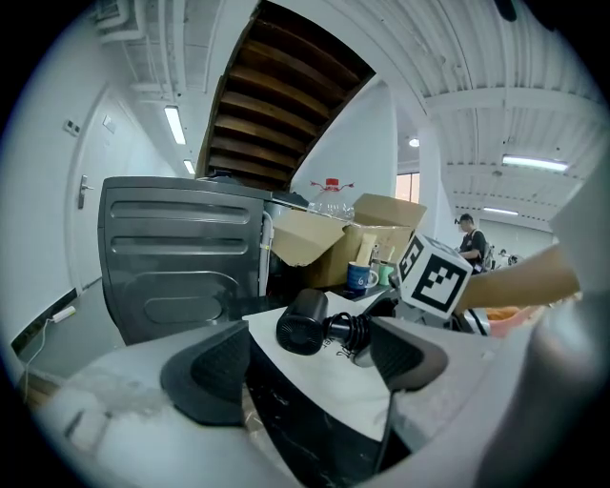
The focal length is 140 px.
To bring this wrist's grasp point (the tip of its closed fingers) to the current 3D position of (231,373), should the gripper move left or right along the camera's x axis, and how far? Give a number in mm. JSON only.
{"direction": "left", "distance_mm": 49}

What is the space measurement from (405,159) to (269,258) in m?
4.227

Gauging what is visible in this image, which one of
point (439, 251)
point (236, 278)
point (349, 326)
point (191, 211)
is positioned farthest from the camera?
point (236, 278)

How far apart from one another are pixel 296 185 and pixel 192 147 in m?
2.769

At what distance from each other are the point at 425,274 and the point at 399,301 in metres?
0.078

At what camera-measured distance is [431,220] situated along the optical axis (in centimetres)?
135.0

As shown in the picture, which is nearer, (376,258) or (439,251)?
(439,251)

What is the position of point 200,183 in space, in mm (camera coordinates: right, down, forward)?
(-296, -176, 316)

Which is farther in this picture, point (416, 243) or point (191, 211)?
point (191, 211)

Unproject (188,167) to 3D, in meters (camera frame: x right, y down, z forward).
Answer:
(-3.267, -2.176, 2.879)

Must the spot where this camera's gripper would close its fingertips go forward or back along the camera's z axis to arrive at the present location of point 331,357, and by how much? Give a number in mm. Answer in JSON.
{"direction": "forward", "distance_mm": 68}

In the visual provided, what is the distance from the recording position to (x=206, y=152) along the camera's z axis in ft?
4.361

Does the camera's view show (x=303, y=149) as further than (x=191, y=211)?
Yes

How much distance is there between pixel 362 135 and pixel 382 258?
134.0 cm

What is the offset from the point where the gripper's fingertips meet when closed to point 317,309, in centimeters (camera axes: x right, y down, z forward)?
(0.4, 3.9, 9.7)

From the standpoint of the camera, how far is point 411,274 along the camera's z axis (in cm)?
13.6

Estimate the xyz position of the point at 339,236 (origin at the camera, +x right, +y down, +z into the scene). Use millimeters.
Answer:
(95, -36, 449)

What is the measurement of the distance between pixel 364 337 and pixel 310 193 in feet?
6.327

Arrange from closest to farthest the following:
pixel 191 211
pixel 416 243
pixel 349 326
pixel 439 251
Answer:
pixel 439 251 → pixel 416 243 → pixel 349 326 → pixel 191 211

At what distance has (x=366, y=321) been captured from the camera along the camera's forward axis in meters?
0.201

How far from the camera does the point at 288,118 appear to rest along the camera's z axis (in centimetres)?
125.7

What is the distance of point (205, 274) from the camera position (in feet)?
1.195

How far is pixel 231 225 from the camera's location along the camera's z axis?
387mm

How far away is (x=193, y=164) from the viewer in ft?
9.587

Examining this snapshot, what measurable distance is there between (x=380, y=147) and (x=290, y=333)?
4.908 feet

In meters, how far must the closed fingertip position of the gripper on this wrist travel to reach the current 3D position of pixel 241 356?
0.065

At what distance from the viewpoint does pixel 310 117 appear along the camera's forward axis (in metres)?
1.333
